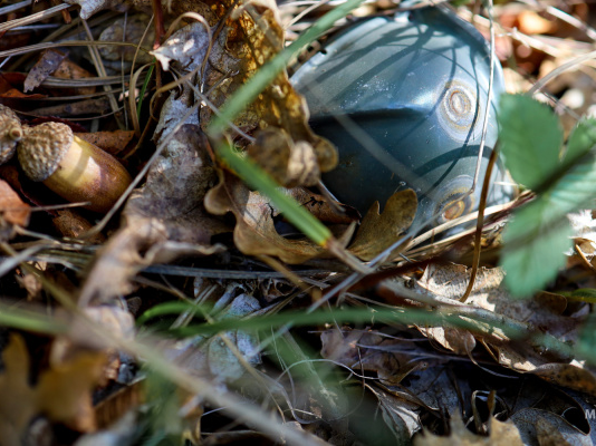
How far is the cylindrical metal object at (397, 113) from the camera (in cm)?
27.5
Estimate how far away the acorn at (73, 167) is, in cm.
26.2
